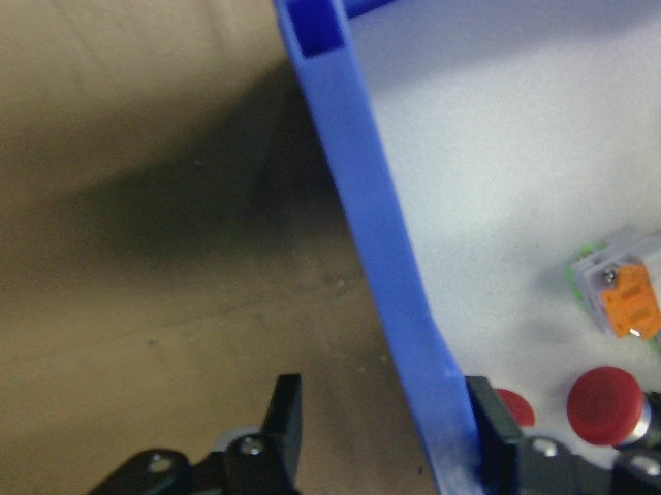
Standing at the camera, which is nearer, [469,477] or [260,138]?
[469,477]

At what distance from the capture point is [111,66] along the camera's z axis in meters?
0.20

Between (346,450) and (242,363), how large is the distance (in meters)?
0.08

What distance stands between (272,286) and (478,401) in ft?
0.42

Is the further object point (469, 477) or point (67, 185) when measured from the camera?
point (67, 185)

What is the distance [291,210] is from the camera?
0.23m

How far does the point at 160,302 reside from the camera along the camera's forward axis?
0.765 ft

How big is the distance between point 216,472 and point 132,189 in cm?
15.1

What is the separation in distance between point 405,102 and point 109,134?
0.13 meters

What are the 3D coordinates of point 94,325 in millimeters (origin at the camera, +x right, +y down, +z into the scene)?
(-118, 38, 235)

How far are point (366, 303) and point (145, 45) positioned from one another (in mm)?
153

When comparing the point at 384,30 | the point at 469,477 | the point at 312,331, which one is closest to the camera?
the point at 469,477

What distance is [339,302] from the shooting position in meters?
0.24

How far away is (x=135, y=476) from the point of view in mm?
99

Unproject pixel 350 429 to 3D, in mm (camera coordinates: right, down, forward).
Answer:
(9, 99, 260)

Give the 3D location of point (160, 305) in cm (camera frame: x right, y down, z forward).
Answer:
(-8.5, 2.8, 23.4)

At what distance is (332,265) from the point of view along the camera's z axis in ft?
0.76

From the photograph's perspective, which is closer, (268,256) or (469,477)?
(469,477)

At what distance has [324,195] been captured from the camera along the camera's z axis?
22.3 centimetres

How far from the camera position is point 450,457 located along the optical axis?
124 mm

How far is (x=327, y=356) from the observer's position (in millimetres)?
246

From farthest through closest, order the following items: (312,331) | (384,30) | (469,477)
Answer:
(312,331) → (384,30) → (469,477)

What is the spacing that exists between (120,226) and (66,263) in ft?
0.11
